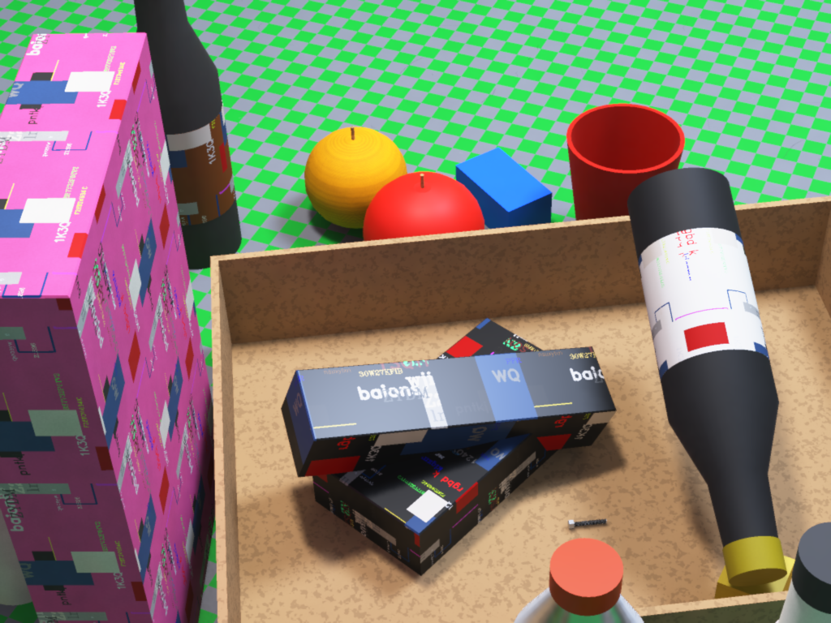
Between the block seen at (505, 191) and the bolt, the nearer to the camera turns out to be the bolt.
The cup seen at (621, 149) has a depth from the camera of 1018 mm.
For the box seen at (442, 407), the width is 52 mm.
Based on the photo, the length of the box seen at (442, 407) is estimated at 189 mm.
